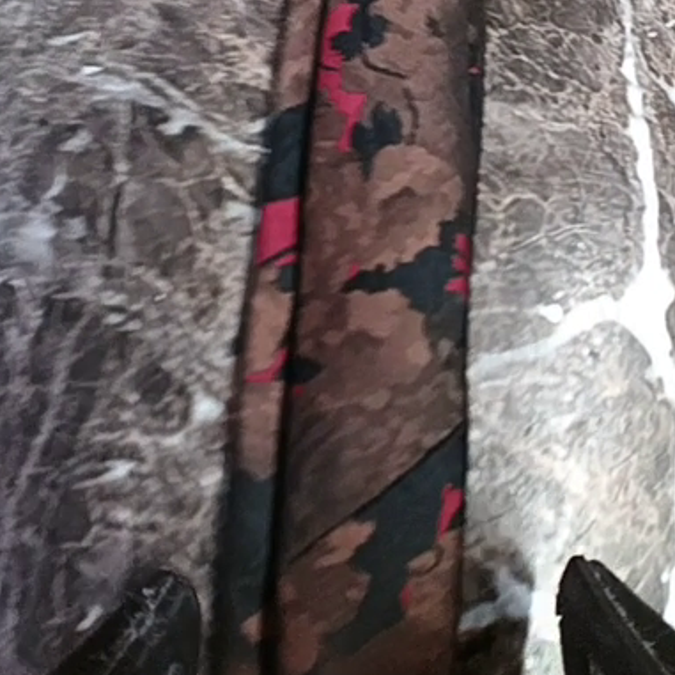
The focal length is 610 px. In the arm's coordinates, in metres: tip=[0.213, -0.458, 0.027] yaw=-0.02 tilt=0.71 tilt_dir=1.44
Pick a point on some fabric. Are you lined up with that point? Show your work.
Fabric: pixel (342, 546)
Where the gripper would land if lowered vertically: (375, 589)
Error right in the image ~ -0.006 m
Error up in the image ~ 0.008 m
Image right, in the arm's axes = (cos(yaw), sin(yaw)) = (cos(-0.02), sin(-0.02)) = (1.000, -0.020)
Image up, in the arm's axes = (-sin(yaw), cos(yaw)) = (0.020, 1.000)
Move = error right * image right + error up * image up = -0.006 * (1.000, -0.020) + 0.008 * (0.020, 1.000) = (-0.006, 0.008) m
Goal = tip + move = (0.213, -0.458) + (-0.006, 0.008) = (0.207, -0.450) m
Distance to move = sqrt((-0.006)**2 + 0.008**2) = 0.010 m
Lined up (within 0.02 m)? 0.010 < 0.02, so yes
